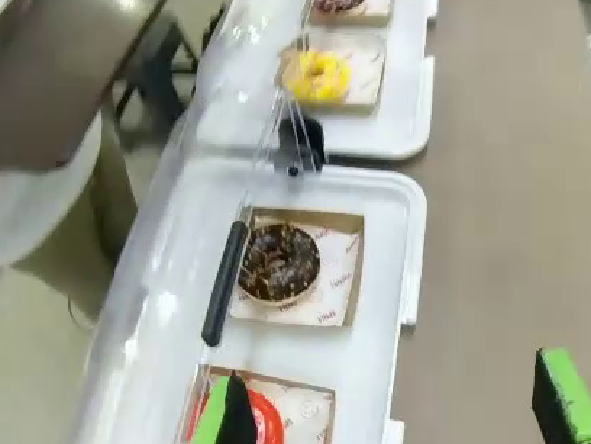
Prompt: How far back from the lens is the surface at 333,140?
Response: Estimated at 66.1 cm.

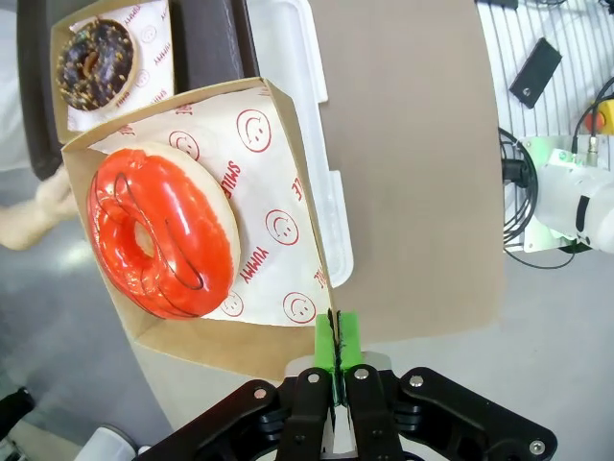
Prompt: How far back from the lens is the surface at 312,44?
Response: Estimated at 43.2 cm.

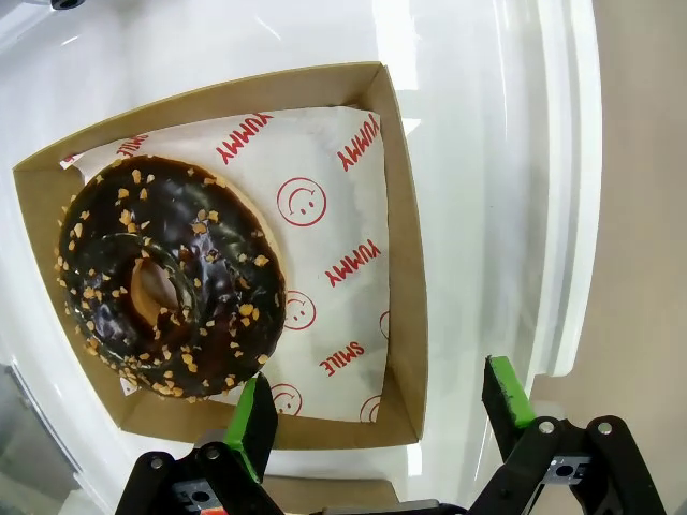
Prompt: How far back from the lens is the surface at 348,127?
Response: Estimated at 12.8 cm.

